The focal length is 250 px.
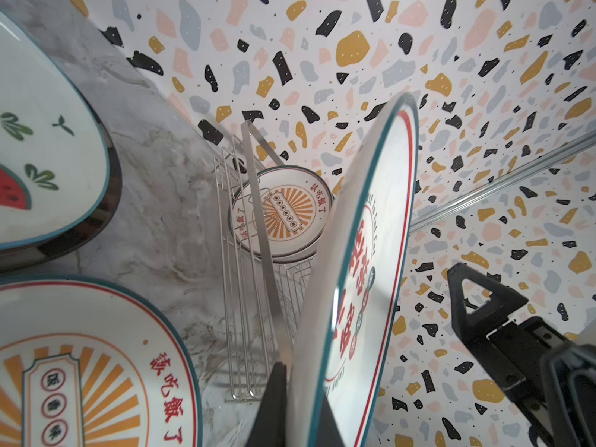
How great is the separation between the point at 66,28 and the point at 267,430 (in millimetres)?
455

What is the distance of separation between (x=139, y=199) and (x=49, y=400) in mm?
195

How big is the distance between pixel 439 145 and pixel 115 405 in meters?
0.816

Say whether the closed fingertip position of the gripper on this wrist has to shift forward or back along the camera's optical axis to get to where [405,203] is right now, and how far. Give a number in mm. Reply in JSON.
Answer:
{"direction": "forward", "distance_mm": 91}

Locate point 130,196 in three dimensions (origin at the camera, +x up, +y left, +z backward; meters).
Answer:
(0.028, 0.189, -0.279)

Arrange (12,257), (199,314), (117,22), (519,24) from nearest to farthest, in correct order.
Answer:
(12,257)
(199,314)
(117,22)
(519,24)

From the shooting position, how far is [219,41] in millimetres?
430

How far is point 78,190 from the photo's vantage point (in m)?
0.196

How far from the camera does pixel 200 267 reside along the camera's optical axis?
329 millimetres

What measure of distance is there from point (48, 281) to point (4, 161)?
7.9 cm

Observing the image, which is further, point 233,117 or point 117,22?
point 233,117

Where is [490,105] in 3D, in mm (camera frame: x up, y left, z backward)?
(275, -482, -650)

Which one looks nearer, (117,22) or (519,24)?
(117,22)

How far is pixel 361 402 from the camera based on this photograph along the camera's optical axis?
6.72 inches

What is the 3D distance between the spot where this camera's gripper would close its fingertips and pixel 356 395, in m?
0.100

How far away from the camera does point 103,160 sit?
8.95 inches

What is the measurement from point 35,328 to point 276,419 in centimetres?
18.1

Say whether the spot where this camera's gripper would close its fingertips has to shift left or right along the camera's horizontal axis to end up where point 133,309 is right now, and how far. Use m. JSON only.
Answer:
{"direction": "left", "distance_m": 0.130}

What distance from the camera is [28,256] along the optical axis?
0.159 metres

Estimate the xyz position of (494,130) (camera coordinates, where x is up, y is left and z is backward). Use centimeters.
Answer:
(23.9, -54.0, -71.0)

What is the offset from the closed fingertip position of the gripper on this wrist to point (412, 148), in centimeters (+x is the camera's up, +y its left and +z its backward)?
(9.6, -7.1, -6.1)

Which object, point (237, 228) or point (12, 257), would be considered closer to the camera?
point (12, 257)

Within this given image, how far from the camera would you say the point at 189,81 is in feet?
1.514

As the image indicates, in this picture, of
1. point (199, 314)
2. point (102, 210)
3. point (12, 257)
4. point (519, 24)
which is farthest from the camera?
point (519, 24)

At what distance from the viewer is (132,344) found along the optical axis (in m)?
0.187

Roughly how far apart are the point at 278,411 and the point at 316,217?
1.115 ft

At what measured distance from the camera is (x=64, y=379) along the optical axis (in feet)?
0.499
